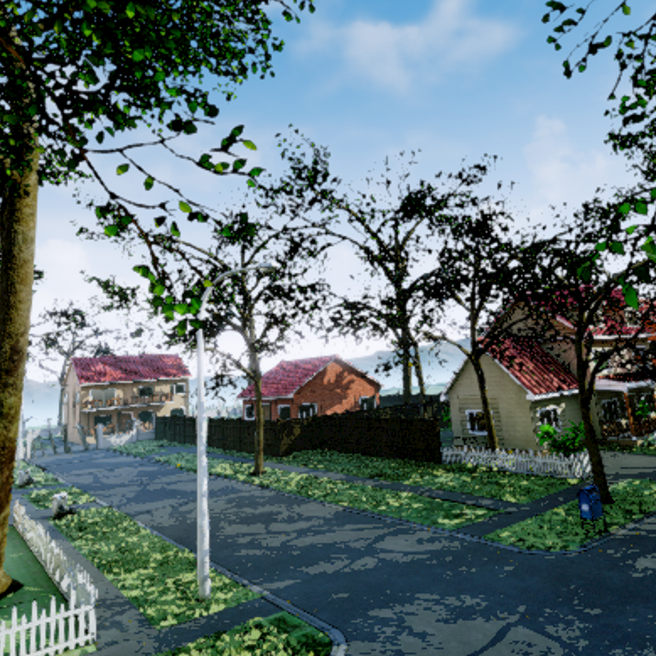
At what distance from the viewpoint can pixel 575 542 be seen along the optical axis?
17.2 meters

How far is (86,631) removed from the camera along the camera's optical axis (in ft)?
46.1

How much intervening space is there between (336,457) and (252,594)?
20873 millimetres

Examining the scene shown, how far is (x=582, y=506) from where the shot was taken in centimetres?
1791

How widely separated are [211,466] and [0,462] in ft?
76.3

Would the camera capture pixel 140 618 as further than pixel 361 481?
No

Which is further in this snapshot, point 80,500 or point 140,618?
point 80,500

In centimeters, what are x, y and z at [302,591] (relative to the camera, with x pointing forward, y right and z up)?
(1546, -62, -672)

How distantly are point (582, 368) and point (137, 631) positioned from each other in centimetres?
1659

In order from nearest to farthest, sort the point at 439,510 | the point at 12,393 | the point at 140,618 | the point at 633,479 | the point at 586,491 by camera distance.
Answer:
the point at 140,618 → the point at 12,393 → the point at 586,491 → the point at 439,510 → the point at 633,479

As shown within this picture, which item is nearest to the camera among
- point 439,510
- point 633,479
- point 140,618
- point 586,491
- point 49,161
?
point 140,618

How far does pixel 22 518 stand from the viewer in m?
23.5

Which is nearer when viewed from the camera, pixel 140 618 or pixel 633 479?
pixel 140 618

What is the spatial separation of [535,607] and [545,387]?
19.3 metres

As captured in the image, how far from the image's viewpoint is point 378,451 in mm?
34931

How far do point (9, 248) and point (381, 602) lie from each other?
1425cm

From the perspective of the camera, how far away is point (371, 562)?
1712 centimetres

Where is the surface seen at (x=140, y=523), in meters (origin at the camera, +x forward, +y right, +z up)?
(24.63, -7.85, -7.98)

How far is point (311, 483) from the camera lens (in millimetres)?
29443

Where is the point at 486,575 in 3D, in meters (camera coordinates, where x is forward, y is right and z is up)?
(15.27, 4.23, -6.35)

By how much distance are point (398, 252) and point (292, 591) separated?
37.7m

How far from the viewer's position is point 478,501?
2251 cm

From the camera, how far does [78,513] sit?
89.5ft
